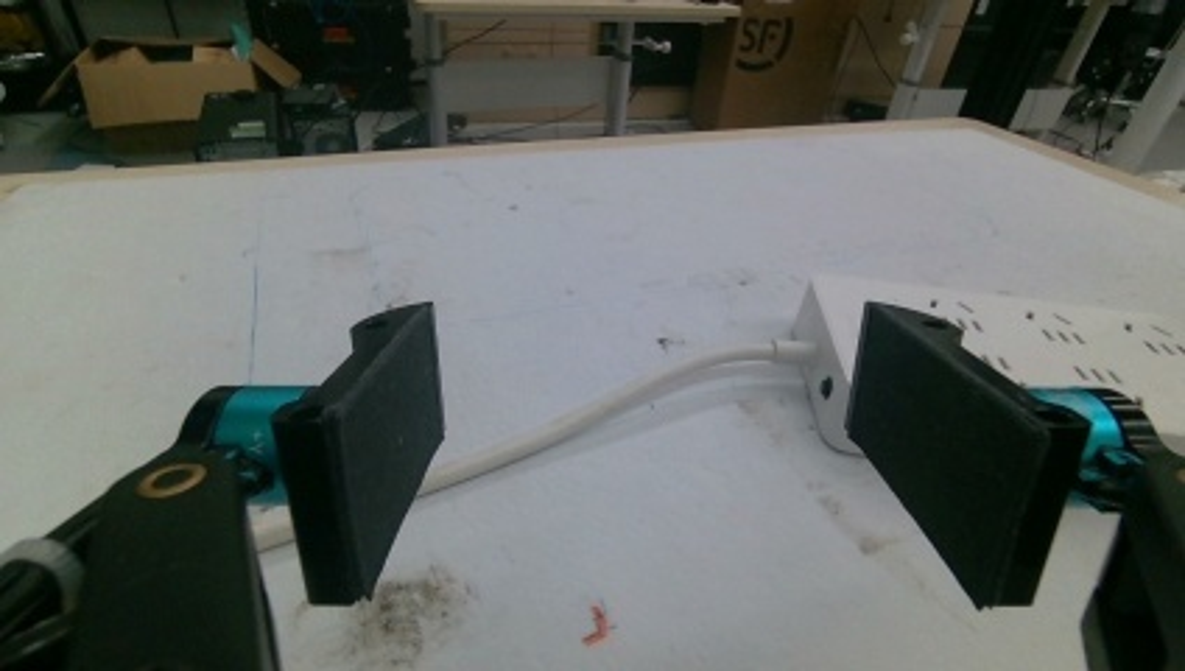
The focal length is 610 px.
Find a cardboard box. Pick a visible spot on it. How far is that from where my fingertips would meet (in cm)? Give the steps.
Where the fingertips would meet: at (646, 346), depth ≈ 11.2 cm
Cardboard box: at (772, 51), depth ≈ 244.2 cm
Ahead = object depth − fingertip depth = 244.2 − 11.2 = 233.0 cm
Right of the fingertips ≈ 71.9 cm
Down from the fingertips ≈ -115.0 cm
Total distance = √(ahead² + right² + down²) = √(233.0² + 71.9² + (-115.0)²) = 269.6 cm
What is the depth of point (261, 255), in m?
0.314
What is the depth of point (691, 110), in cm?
274.5
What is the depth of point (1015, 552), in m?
0.070
